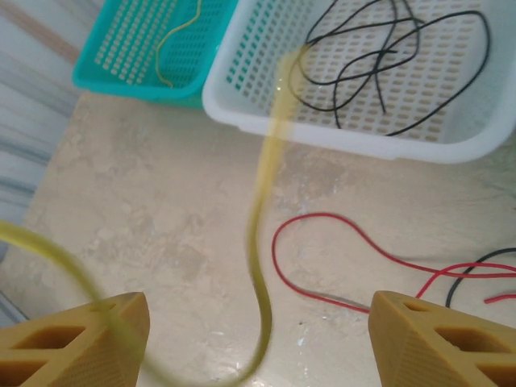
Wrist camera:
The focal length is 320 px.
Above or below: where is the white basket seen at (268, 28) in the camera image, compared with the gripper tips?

Above.

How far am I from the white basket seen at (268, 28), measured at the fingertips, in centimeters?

~35.1 cm.

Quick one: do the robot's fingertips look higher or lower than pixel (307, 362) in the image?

Higher.

